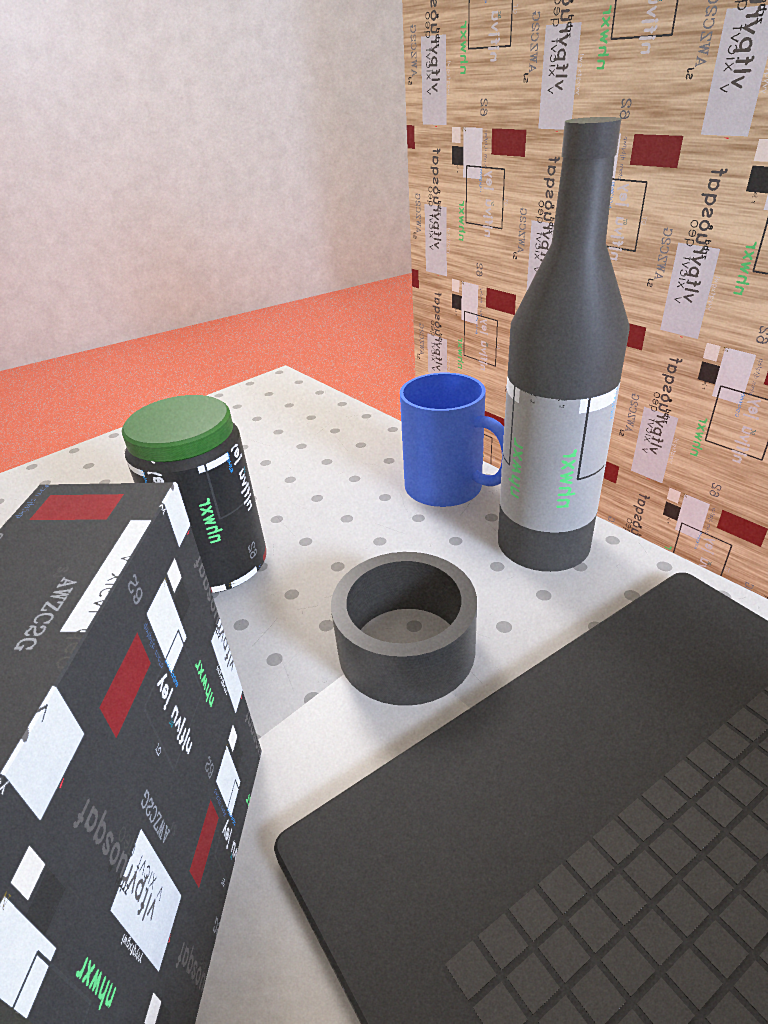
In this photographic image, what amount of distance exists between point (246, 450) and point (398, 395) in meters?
1.78

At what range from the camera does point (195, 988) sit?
0.28 m

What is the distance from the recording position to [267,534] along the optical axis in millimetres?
553

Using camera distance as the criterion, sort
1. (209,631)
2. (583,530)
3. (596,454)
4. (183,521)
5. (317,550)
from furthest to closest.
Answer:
(317,550), (583,530), (596,454), (209,631), (183,521)

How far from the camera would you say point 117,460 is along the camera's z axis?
26.56 inches

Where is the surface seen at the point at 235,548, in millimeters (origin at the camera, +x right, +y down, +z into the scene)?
(-114, 28, 476)

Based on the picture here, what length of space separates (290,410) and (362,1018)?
59.5 cm

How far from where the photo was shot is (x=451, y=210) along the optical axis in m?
0.84

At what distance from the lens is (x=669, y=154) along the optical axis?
0.61 meters

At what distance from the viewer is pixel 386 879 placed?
1.004 ft

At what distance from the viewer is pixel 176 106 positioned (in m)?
2.70

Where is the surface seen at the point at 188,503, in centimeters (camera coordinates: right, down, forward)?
(-13.8, -0.6, 43.7)

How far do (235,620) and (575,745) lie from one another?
0.838 ft

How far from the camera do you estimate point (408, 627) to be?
1.490 feet

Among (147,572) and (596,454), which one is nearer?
(147,572)

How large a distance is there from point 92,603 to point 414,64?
2.754 feet

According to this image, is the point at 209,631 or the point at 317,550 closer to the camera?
the point at 209,631

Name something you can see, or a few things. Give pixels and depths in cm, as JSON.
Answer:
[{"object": "jar", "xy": [204, 479], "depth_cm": 43.2}, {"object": "mug", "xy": [445, 438], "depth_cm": 52.7}]
